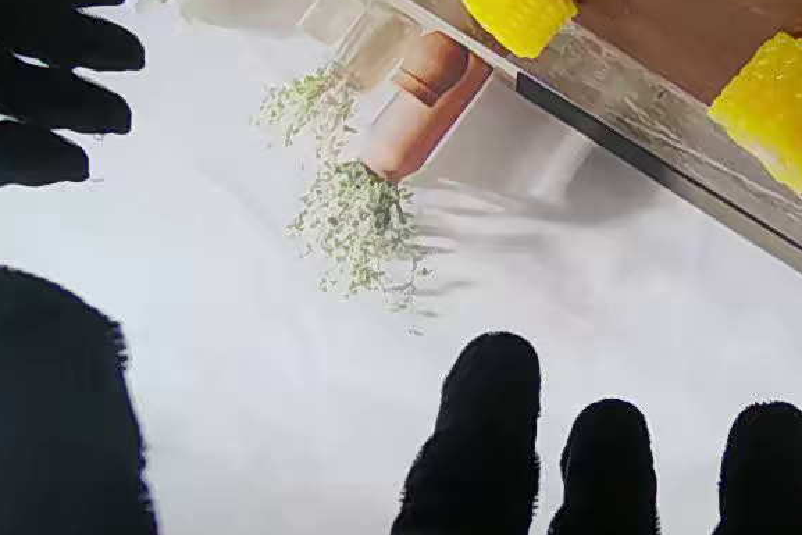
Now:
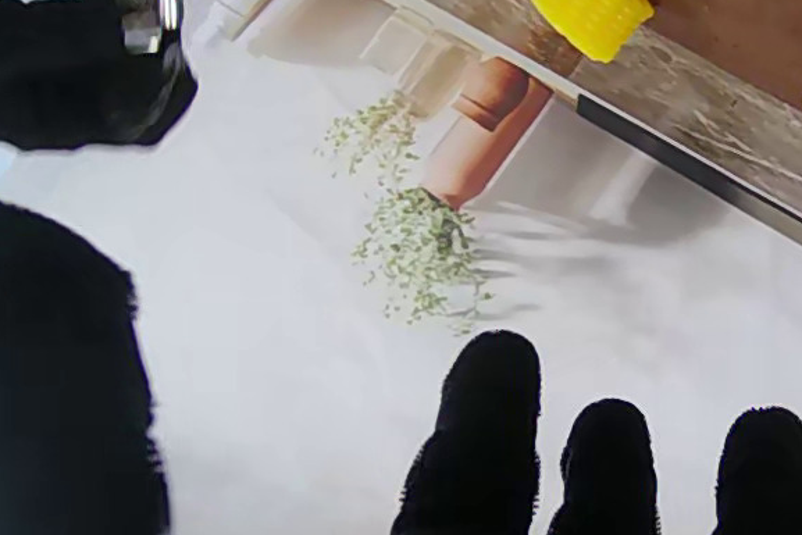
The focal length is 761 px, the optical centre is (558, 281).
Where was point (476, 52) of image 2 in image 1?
[416, 25]
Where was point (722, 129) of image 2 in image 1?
[651, 118]
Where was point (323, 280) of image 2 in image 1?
[261, 253]
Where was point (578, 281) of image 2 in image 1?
[516, 258]
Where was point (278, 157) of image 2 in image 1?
[214, 127]
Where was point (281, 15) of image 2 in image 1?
out of view
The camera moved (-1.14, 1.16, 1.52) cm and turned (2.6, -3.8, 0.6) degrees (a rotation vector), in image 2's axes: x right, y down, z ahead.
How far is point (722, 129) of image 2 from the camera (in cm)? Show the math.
Match in image 1: (651, 118)
Lens distortion: small
With the camera's turn undone = (651, 118) rotated by (-2.6, 3.8, -0.6) degrees = (700, 151)
Shift in x = 700 - 722 = -22 px
Pixels from centre = 700 - 558 = 142 px
Depth = (focal length · move right - pixels from centre · move ahead) / shift = (761 · (-1.14) - 142 · 1.52) / (-22) = (-867.54 - 215.84) / (-22) = -1083.38 / (-22) = 49.2 cm
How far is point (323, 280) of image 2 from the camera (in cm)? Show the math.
Match in image 1: (261, 253)
Lens distortion: small
With the camera's turn undone = (261, 253) rotated by (-2.6, 3.8, -0.6) degrees = (318, 291)
Shift in y = 291 - 280 = 11 px
Pixels from centre = 291 - 281 = 10 px
Depth = (focal length · move down - pixels from centre · move ahead) / shift = (761 · 1.16 - 10 · 1.52) / 11 = (882.76 - 15.2) / 11 = 867.56 / 11 = 78.9 cm
